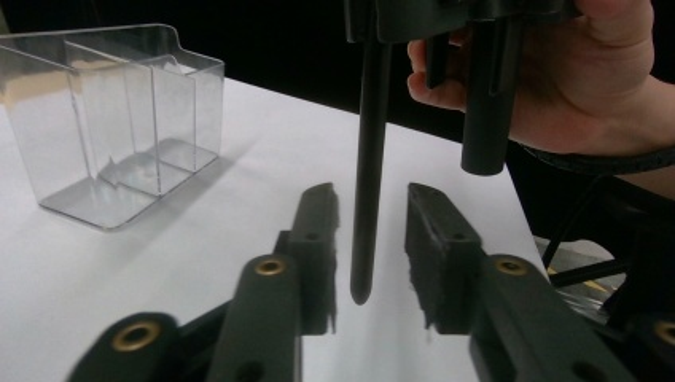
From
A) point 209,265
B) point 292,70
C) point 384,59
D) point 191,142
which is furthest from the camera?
point 292,70

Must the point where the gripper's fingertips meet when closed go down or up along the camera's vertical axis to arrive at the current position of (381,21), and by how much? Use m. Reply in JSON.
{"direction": "up", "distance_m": 0.046}

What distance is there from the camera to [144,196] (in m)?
0.227

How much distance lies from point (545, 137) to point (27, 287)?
0.287 m

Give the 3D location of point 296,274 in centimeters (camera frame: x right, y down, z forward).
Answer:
(-0.8, 1.7, 6.9)

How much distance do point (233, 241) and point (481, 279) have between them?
0.185 meters

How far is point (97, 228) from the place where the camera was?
21.1cm

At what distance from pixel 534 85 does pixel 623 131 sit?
5.8cm

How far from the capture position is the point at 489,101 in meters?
0.172

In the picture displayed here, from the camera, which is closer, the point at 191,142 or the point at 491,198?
the point at 191,142

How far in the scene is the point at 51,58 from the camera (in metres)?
0.194

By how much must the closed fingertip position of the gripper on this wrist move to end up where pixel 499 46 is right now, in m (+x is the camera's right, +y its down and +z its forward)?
(0.050, -0.061, 0.016)

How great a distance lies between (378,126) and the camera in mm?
95

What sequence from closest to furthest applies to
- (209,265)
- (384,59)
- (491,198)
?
(384,59) → (209,265) → (491,198)

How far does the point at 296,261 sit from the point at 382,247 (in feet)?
0.617

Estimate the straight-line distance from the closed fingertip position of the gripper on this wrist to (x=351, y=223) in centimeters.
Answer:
15.9

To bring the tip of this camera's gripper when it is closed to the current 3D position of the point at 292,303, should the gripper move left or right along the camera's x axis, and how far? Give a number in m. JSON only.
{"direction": "left", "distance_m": 0.019}

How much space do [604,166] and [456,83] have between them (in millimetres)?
116

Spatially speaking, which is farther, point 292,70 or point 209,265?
point 292,70

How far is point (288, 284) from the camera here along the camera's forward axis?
66 mm

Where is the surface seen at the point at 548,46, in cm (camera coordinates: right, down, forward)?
(10.9, -7.4, 17.5)

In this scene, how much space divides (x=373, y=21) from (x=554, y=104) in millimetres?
154

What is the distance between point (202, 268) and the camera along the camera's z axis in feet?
0.665

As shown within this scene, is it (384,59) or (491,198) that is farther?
(491,198)

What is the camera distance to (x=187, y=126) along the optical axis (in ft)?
0.813

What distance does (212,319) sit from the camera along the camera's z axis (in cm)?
6.8

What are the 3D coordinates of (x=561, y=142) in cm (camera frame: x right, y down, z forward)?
(13.1, -2.8, 19.9)
